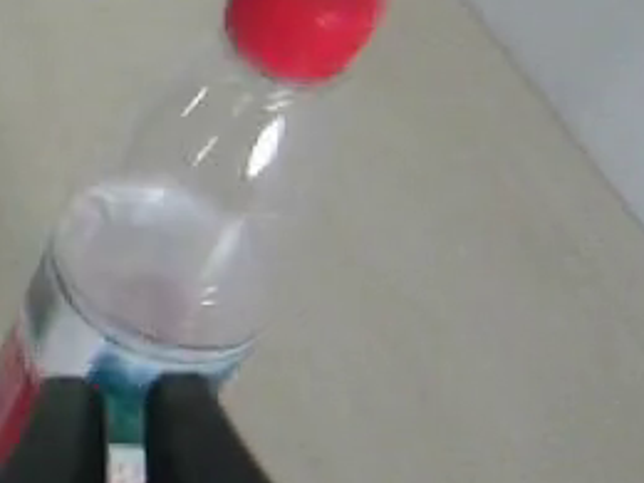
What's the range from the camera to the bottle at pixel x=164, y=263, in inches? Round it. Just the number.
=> 12
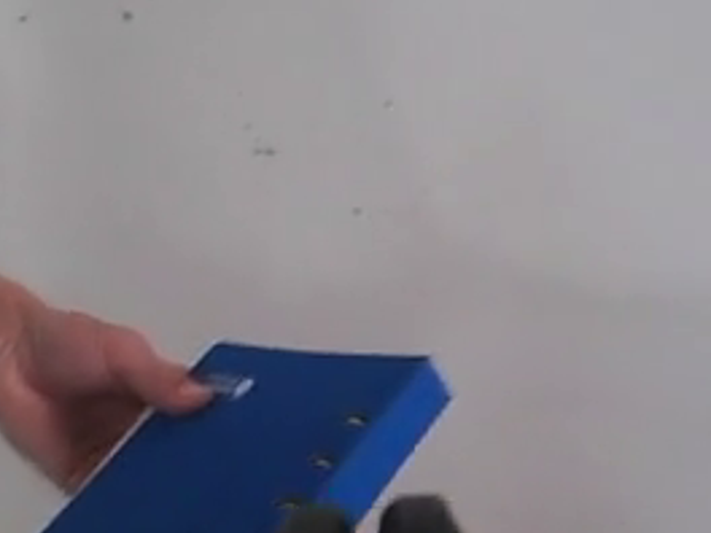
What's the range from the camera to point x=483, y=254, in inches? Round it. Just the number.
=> 32
